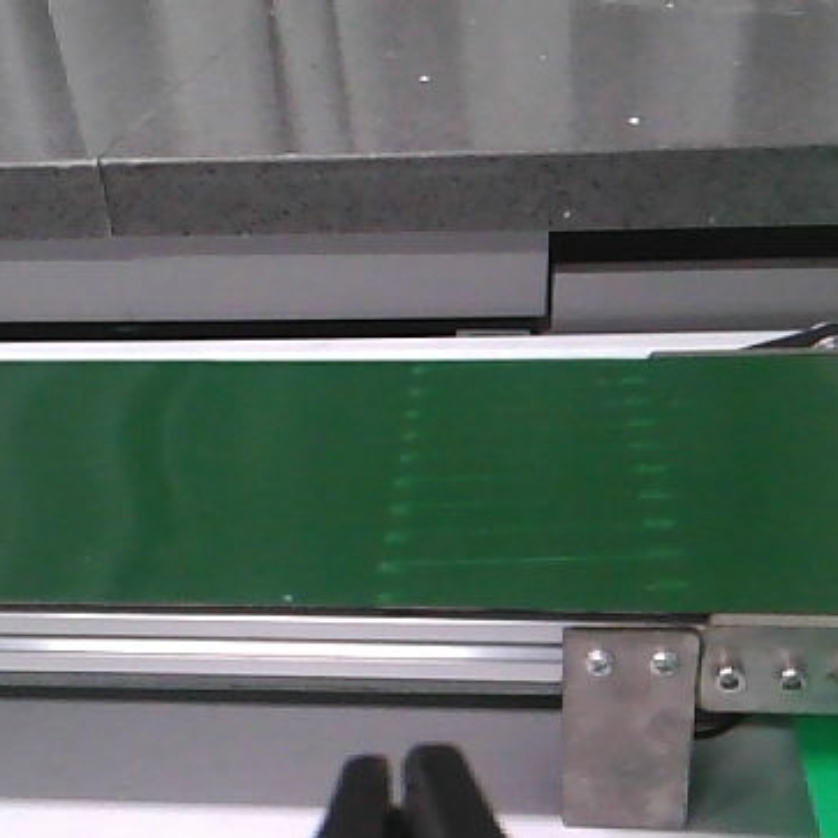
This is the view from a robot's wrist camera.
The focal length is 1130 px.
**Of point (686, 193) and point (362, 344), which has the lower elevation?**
Point (362, 344) is lower.

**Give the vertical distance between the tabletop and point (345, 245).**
Its height is 4.7 centimetres.

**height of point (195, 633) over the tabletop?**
Its height is 6.4 centimetres.

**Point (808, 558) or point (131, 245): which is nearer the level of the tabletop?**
Point (131, 245) is lower.

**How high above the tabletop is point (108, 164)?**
Its height is 9.7 centimetres.

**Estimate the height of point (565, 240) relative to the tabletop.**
It's 4.6 centimetres up.

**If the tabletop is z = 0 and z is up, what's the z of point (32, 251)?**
It's 4.9 centimetres up.

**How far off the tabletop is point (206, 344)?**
It's 0.0 centimetres up.

